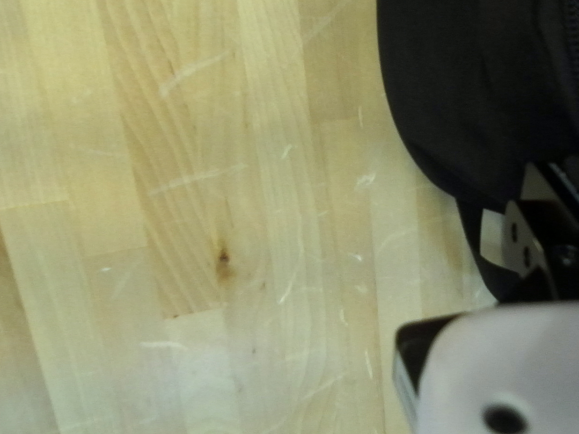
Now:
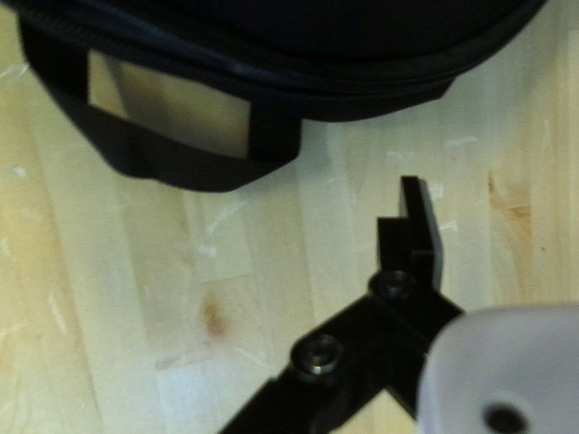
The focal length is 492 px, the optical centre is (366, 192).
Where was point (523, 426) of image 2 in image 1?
on the gripper
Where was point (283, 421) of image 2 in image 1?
on the gripper
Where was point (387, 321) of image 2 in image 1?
on the gripper
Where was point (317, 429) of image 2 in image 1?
on the gripper
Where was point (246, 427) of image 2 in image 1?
on the gripper
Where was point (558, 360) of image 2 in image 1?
on the gripper
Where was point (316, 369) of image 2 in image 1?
on the gripper
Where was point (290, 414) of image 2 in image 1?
on the gripper
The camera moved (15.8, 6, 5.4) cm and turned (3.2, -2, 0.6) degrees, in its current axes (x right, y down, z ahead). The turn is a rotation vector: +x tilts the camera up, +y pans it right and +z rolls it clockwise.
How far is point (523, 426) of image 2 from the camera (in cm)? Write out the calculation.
Same point in image 1: it moves with the camera, so can't triangulate
Depth ≈ 6.4 cm
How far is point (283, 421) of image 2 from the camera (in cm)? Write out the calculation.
Same point in image 1: it moves with the camera, so can't triangulate
Depth ≈ 8.5 cm
